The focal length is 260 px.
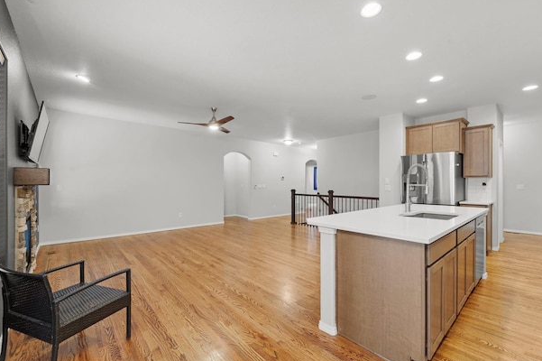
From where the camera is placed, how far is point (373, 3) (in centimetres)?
198

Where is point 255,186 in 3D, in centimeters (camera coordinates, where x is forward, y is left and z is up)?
(869, 51, -20)

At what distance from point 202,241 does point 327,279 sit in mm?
3899

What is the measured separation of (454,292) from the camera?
210cm

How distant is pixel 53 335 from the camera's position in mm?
1571

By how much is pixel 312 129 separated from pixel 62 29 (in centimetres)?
538

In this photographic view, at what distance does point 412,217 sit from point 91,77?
14.0 feet

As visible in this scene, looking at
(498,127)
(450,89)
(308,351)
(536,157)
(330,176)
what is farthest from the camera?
(330,176)

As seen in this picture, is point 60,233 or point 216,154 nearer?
point 60,233

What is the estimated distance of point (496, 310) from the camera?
96.9 inches

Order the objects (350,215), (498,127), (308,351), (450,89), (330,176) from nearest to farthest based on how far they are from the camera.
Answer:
(308,351), (350,215), (450,89), (498,127), (330,176)

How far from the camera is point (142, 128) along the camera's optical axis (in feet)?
20.5

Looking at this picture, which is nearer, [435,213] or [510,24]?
[510,24]

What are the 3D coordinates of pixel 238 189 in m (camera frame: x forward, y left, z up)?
(9.43, 1.18, -0.35)

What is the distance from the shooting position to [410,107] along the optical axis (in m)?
4.77

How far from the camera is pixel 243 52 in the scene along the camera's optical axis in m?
2.76

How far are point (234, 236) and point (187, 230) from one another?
148cm

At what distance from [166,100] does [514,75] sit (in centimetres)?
511

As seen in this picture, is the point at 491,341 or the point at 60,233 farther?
the point at 60,233

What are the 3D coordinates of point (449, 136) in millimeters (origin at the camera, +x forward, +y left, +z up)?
(4559, -3228, 790)

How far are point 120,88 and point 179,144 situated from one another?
2959 millimetres

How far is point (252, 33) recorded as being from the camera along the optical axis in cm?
241

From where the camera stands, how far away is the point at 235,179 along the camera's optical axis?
965cm
